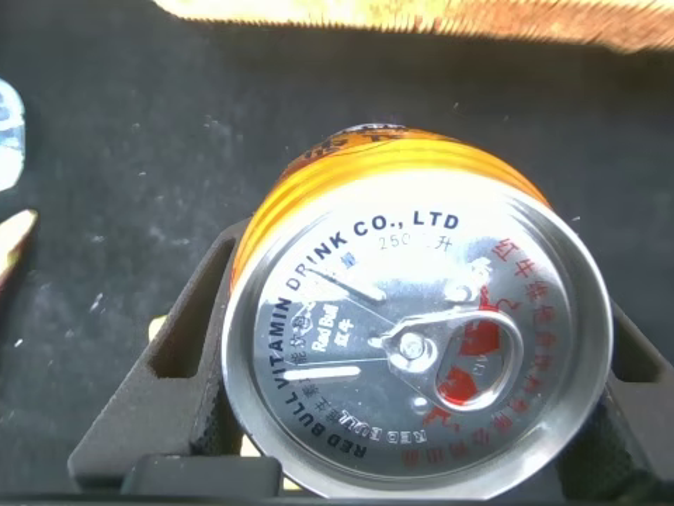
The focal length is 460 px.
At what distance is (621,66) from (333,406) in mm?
200

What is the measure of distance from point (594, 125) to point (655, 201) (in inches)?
1.84

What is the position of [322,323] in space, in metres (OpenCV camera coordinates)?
(-0.002, 0.012, 0.077)

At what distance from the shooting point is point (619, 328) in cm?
9.0

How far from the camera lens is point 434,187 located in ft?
0.233

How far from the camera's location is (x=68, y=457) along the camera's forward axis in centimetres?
27.3

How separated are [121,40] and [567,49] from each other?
0.199m

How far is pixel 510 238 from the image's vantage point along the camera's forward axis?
0.240ft

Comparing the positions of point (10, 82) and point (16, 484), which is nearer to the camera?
point (10, 82)

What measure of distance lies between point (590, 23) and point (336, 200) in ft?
0.575

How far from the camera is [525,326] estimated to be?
0.252ft

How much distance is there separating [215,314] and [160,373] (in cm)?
1.6

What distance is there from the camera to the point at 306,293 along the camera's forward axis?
0.250 feet

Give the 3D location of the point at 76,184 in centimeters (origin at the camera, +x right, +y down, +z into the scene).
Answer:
(-12.9, -3.4, 23.0)

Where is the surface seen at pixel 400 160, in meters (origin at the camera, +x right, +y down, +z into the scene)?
(0.011, -0.015, 0.075)

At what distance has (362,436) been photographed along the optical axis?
81mm

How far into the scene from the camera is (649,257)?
0.698 feet

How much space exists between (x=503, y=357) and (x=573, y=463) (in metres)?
0.030

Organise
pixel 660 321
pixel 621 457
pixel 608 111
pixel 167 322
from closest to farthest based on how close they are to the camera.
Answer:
1. pixel 621 457
2. pixel 167 322
3. pixel 608 111
4. pixel 660 321

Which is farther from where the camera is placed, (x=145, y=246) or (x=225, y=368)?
(x=145, y=246)

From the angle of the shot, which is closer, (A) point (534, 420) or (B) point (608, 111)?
(A) point (534, 420)

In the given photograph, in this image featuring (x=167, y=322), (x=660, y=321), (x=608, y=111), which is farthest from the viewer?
(x=660, y=321)

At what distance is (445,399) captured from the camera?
0.079 meters
